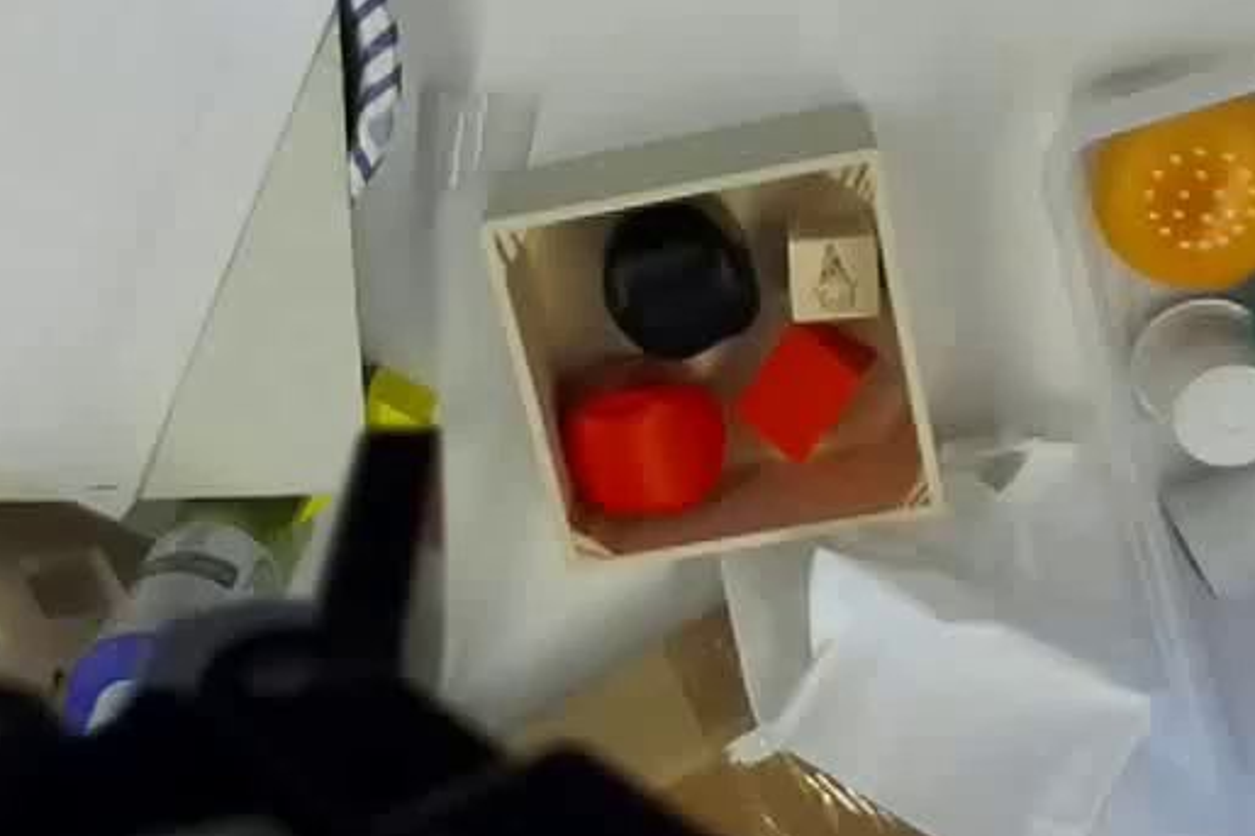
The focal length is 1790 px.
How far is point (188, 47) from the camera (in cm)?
59.1
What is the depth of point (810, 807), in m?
0.673
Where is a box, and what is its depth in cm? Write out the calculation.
Location: (788, 169)
Edges: (669, 142), (749, 543)
Apparent size = sqrt((749 - 669)^2 + (543 - 142)^2) = 409 px
True size ≈ 14.2 cm
Depth = focal length * true size / apparent size = 1790 * 14.2 / 409 = 62.1 cm
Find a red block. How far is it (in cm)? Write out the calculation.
Location: (798, 400)
Edges: (767, 441), (840, 334)
Apparent size = sqrt((840 - 767)^2 + (441 - 334)^2) = 130 px
True size ≈ 4.6 cm
Depth = focal length * true size / apparent size = 1790 * 4.6 / 130 = 63.3 cm
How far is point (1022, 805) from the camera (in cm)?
56.8
